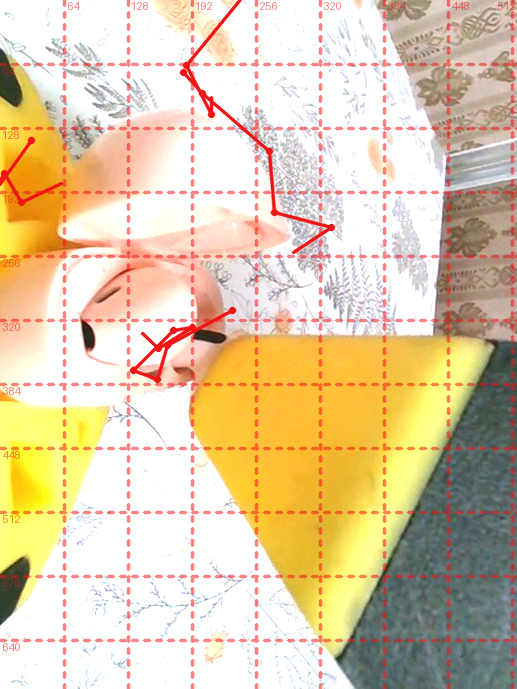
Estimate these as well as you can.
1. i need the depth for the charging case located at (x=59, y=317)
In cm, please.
Somewhere near 6.0 cm.
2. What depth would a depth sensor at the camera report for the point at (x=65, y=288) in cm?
6.1 cm or so.
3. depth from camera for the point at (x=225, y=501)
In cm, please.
I'd estimate 30.7 cm.
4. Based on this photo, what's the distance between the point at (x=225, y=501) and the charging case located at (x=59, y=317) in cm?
It's about 26.5 cm.
